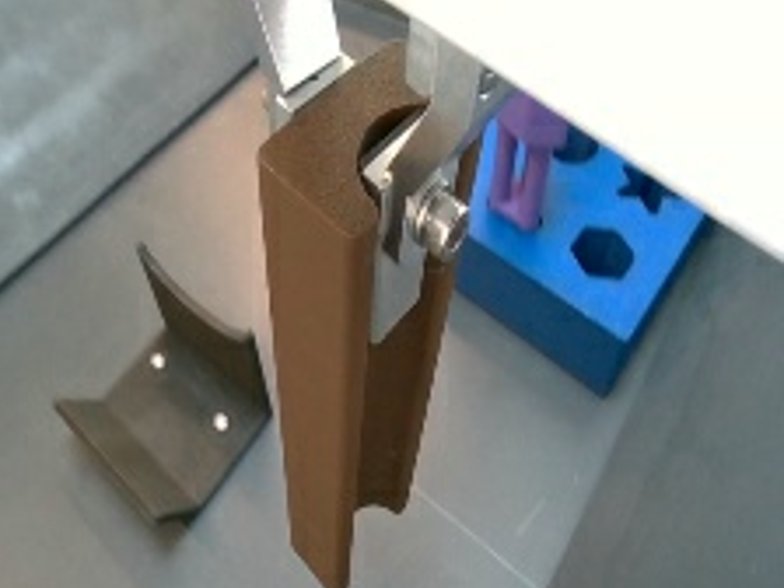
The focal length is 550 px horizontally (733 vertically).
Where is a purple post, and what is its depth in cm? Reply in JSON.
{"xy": [526, 120], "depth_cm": 35.5}
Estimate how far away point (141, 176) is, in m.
0.58
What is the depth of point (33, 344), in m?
0.48
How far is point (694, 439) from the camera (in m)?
0.32
